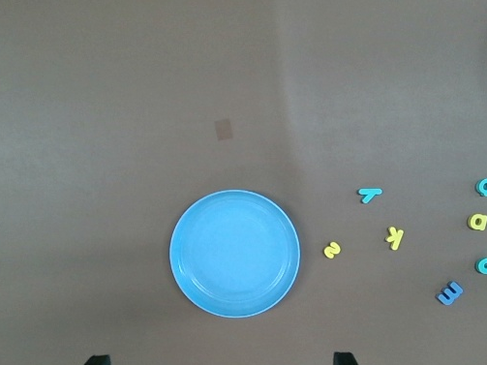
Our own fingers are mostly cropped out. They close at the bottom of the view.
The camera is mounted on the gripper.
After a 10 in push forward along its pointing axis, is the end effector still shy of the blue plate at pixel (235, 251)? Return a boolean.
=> True
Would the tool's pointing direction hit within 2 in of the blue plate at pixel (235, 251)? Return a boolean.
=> True
